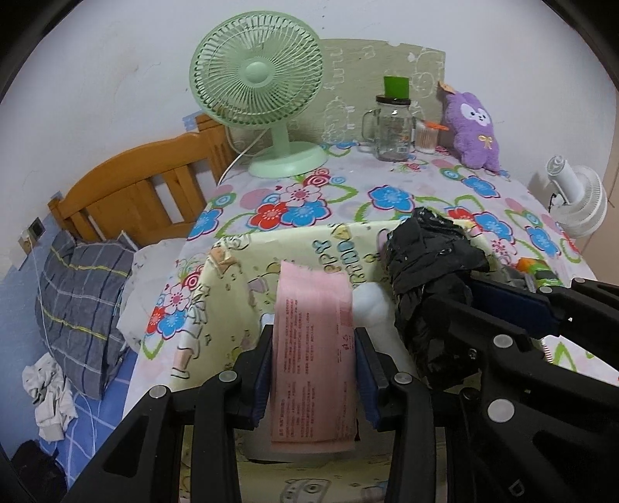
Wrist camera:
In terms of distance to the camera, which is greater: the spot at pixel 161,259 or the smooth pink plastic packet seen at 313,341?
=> The spot at pixel 161,259 is the more distant one.
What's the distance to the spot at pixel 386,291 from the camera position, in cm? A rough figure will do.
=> 17 centimetres from the camera.
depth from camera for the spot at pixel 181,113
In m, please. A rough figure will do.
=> It's 0.45 metres away.
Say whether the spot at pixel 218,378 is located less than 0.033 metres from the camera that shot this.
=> no
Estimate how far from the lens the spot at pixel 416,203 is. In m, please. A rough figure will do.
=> I'd estimate 0.33 metres.
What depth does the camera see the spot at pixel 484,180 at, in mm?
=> About 386 millimetres.
